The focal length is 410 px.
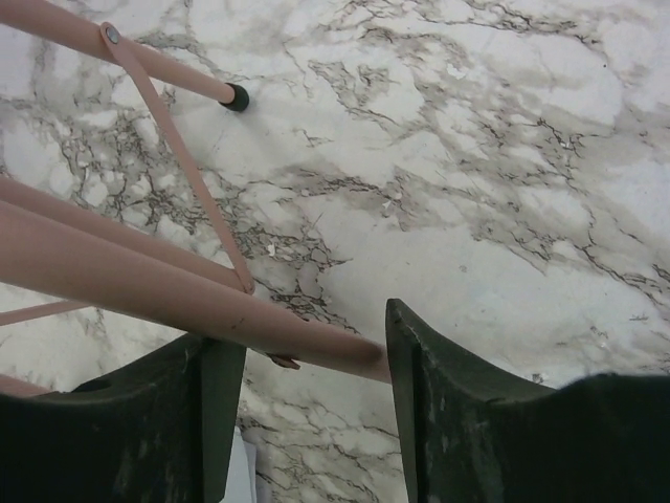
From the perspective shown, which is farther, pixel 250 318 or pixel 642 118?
pixel 642 118

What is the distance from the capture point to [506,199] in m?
0.259

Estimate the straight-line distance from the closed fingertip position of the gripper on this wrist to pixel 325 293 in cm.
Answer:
12.5

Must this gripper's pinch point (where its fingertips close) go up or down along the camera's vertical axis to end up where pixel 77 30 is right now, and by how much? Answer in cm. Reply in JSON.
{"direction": "up", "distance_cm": 10.8}

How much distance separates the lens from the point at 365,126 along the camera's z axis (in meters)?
0.296

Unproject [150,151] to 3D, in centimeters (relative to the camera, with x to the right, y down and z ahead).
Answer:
(-15.7, -8.6, 34.0)

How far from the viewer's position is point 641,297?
228 millimetres

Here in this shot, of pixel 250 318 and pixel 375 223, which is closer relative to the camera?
pixel 250 318

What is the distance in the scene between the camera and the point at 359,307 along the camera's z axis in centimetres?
26.6

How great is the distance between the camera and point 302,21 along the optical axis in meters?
0.333

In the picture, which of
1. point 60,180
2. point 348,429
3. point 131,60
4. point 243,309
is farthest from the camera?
point 60,180

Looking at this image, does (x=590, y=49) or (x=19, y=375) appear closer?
(x=590, y=49)

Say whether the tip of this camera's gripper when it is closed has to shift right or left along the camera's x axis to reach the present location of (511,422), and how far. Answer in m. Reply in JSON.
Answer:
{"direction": "right", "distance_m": 0.025}

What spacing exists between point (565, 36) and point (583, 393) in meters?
0.318

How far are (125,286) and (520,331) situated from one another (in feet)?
0.717

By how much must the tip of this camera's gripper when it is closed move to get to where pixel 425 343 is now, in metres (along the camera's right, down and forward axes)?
(0.027, 0.002, -0.051)

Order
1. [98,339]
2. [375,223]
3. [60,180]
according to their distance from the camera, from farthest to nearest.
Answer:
[60,180]
[98,339]
[375,223]

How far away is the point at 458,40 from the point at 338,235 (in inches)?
6.55

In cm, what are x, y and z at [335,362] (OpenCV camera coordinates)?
(-0.1, 3.6, 13.6)

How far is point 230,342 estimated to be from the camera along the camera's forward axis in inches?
4.20

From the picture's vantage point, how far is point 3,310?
34.0cm

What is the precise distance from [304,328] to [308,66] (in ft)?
0.855

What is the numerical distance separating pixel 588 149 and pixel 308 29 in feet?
0.747

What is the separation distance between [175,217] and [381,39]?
0.687ft

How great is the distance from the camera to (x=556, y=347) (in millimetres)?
232

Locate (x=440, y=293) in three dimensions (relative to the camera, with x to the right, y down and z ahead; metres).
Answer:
(0.063, 0.024, 0.255)

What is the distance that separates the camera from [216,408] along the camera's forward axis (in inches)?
3.81
